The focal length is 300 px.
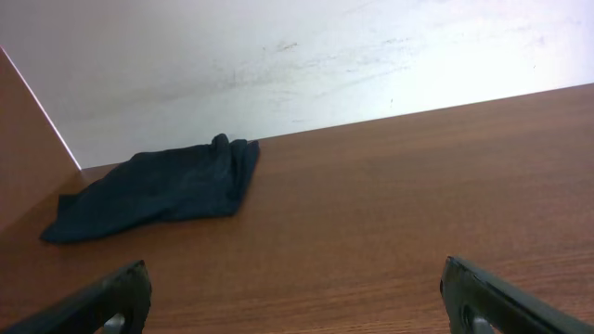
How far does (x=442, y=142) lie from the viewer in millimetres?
490

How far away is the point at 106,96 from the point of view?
0.62m

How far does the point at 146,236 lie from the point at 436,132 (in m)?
0.49

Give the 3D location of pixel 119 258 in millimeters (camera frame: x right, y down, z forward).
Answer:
(-236, 119, 392)

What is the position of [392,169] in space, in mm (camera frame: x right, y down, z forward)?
(140, 2, 451)

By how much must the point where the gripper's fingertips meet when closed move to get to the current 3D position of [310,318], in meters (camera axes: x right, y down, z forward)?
(0.011, 0.102, 0.174)

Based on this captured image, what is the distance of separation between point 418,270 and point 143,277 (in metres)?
0.27

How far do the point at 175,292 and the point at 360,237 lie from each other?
8.37 inches

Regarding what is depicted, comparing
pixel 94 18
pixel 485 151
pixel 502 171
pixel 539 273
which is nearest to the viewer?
pixel 539 273

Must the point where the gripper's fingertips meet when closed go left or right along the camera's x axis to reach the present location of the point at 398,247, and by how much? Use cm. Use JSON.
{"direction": "right", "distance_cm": 10.7}

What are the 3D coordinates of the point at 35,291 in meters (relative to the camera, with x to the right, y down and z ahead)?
(-0.325, 0.153, 0.369)

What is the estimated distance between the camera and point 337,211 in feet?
1.29

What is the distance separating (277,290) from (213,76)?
1.449 feet

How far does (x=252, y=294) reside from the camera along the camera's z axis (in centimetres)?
30.3

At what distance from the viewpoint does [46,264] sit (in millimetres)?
411

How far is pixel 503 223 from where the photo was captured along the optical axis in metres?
0.32

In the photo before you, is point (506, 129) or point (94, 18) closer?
point (506, 129)

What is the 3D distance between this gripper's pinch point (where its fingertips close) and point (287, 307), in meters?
0.21

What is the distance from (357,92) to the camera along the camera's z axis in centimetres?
59.3

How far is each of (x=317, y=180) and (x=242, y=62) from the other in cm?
28.1

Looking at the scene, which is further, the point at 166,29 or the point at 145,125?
the point at 145,125

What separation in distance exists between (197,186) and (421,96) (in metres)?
0.45

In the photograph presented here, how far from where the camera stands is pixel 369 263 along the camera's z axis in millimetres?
309

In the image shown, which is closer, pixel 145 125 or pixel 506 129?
pixel 506 129

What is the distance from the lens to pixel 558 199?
0.33 metres

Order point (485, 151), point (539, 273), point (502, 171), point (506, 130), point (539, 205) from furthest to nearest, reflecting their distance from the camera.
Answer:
point (506, 130) > point (485, 151) > point (502, 171) > point (539, 205) > point (539, 273)

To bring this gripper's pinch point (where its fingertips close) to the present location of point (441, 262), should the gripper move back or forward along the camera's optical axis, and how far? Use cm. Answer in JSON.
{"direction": "forward", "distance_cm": 19.8}
